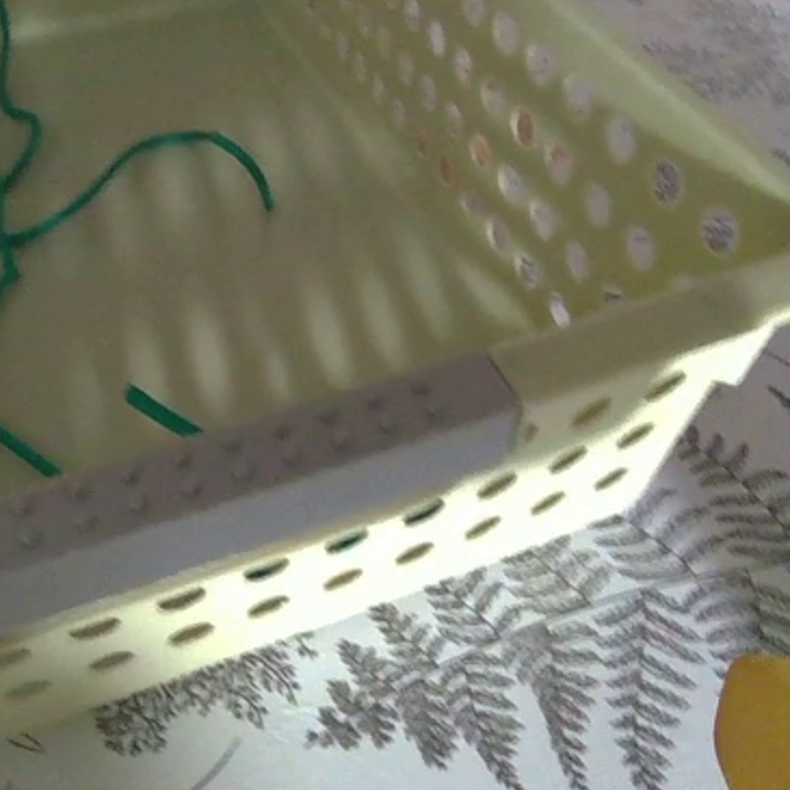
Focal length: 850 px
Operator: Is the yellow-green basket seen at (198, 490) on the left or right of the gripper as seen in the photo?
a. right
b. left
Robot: b
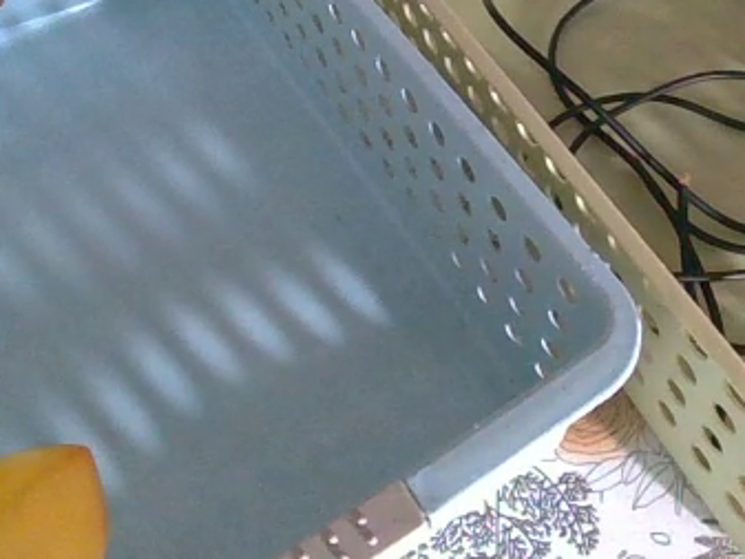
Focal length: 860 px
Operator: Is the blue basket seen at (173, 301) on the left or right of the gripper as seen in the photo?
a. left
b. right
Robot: a
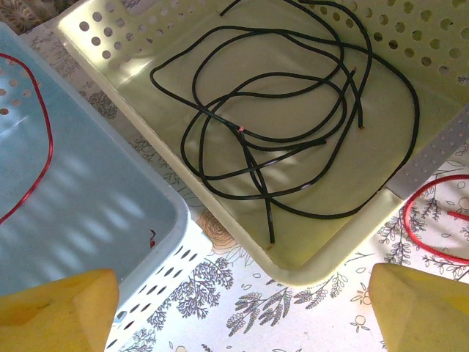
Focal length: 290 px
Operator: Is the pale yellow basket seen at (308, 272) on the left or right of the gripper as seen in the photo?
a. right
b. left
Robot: a
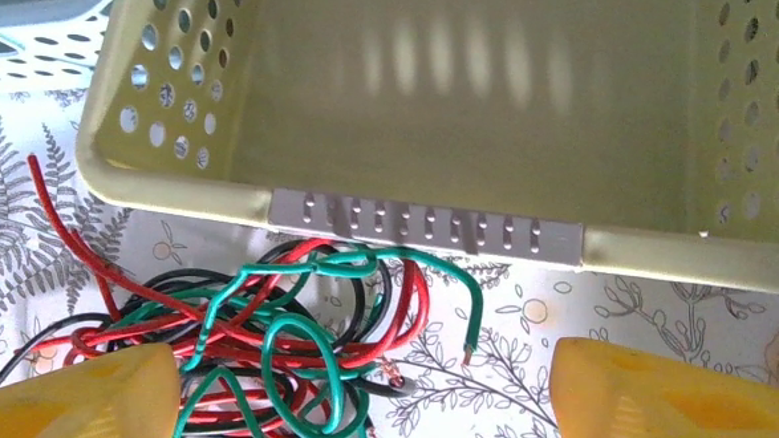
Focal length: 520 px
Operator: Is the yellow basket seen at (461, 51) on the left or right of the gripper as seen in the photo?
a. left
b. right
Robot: b
